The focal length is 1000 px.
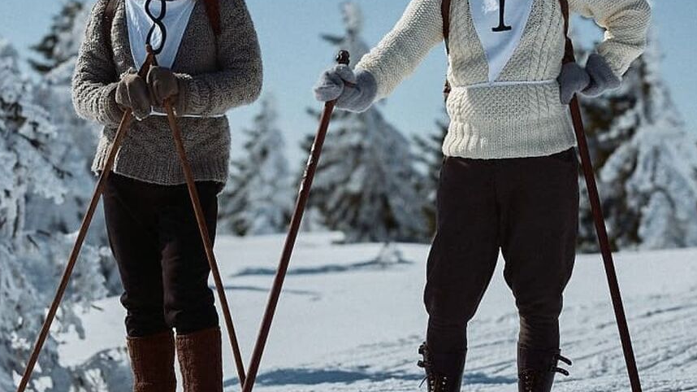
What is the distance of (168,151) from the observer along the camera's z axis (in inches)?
168

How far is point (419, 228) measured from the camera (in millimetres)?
36038

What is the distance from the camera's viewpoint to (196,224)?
171 inches

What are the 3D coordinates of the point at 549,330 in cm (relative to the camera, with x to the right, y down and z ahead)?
(79, 52, 400)

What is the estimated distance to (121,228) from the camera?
4.39 meters

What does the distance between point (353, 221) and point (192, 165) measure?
31029 millimetres

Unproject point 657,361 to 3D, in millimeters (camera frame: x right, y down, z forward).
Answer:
(2463, 1310, 8175)

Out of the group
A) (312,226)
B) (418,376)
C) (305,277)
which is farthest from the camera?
(312,226)

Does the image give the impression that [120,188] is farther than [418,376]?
No

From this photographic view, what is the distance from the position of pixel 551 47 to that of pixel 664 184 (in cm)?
2583

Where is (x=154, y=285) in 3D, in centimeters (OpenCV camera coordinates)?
(-86, 40, 447)

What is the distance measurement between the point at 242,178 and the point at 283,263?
3908cm

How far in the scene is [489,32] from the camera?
3.98 meters

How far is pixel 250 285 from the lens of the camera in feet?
60.4

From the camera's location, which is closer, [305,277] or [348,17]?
[305,277]

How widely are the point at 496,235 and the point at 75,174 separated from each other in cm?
1341

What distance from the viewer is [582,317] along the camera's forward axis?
34.4ft

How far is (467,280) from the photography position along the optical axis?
4036mm

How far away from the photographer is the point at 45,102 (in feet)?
65.6

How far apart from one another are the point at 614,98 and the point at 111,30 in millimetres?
28059

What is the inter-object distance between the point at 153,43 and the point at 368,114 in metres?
29.5

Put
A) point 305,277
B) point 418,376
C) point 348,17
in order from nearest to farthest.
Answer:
point 418,376
point 305,277
point 348,17

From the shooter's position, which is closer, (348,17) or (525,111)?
(525,111)
